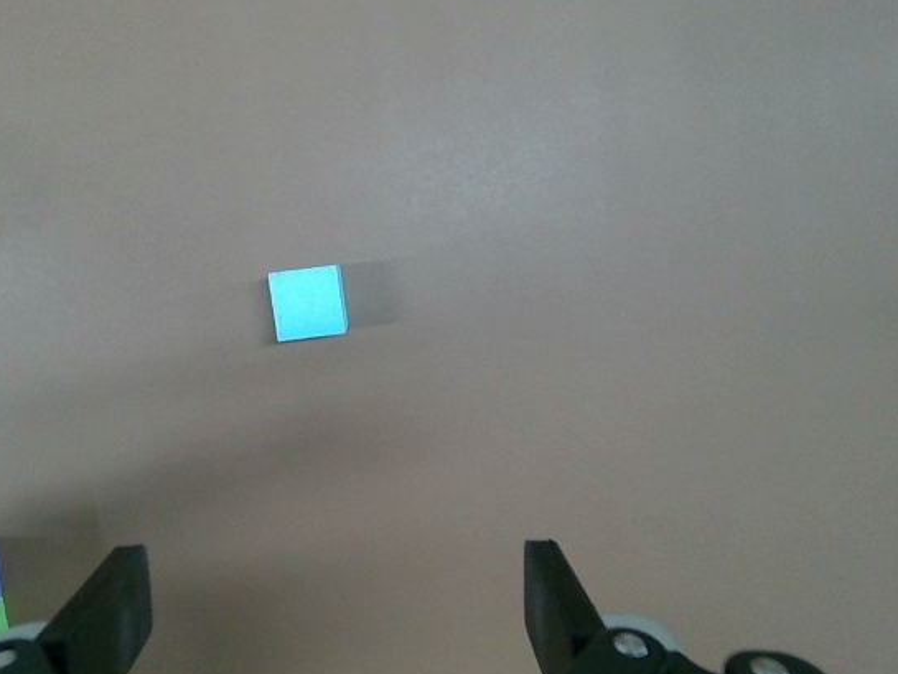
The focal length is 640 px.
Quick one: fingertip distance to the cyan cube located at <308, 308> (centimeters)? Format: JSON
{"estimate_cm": 39.0}
